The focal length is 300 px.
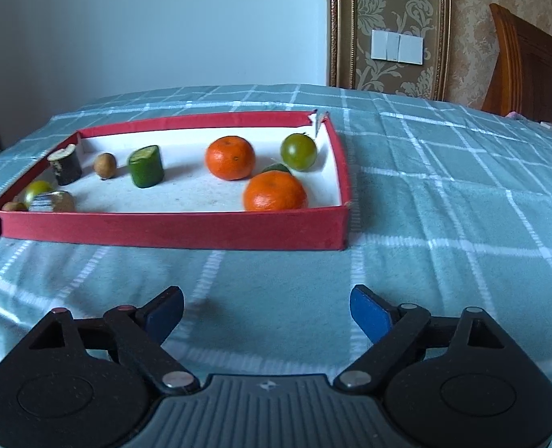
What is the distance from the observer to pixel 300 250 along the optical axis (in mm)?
197

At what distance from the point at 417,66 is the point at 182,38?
0.70m

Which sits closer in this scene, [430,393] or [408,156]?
[430,393]

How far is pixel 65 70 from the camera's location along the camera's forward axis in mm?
711

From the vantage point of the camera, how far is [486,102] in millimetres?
848

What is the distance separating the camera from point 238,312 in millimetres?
158

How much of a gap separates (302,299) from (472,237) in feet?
0.49

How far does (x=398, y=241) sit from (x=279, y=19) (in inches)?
31.35

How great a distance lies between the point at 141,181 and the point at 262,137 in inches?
5.68

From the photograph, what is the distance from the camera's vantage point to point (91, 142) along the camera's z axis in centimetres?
33.0

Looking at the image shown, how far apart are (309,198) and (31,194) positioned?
0.823ft

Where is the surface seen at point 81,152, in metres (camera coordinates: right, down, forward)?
(-0.257, -0.094, 0.333)

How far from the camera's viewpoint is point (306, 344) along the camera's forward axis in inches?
5.56

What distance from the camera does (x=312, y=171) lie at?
279 mm

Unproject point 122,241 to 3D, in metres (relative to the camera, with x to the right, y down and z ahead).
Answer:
(-0.109, 0.013, 0.195)

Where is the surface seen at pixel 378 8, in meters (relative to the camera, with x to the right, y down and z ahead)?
(0.290, -0.597, 0.647)

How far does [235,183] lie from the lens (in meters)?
0.27

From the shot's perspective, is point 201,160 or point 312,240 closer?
point 312,240

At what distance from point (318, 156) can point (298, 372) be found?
0.22 meters

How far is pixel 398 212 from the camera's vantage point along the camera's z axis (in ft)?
0.75

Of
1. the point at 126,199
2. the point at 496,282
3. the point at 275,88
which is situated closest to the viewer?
the point at 496,282

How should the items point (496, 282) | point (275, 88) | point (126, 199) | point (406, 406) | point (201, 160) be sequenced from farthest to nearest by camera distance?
point (275, 88)
point (201, 160)
point (126, 199)
point (496, 282)
point (406, 406)

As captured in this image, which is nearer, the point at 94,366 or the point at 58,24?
the point at 94,366
